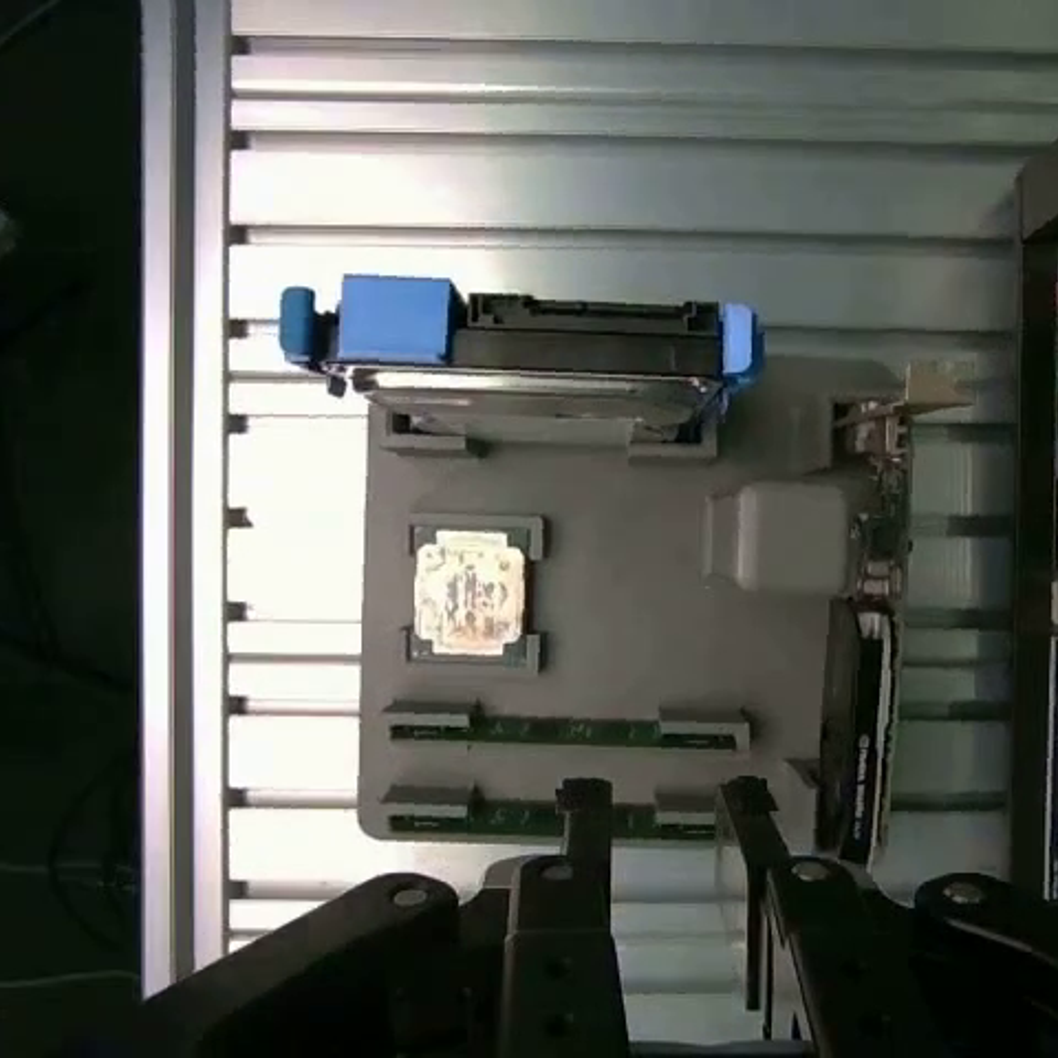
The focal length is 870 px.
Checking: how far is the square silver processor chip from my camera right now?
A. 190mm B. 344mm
B

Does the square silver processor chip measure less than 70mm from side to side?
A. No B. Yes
B

